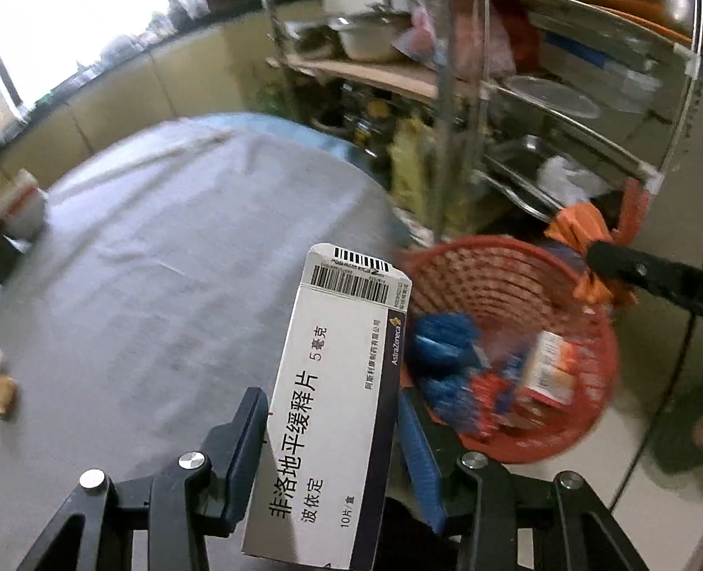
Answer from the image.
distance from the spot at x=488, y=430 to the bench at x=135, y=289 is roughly 39.5 cm
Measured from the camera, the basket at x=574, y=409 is 25.9 cm away.
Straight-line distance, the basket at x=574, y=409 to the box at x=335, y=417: 27.5 cm.
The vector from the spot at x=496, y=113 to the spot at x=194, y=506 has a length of 104.4 cm.
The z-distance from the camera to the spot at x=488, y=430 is 31.1 cm.
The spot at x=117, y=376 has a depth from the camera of 24.0 cm.
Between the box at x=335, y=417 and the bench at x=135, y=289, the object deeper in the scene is the bench.
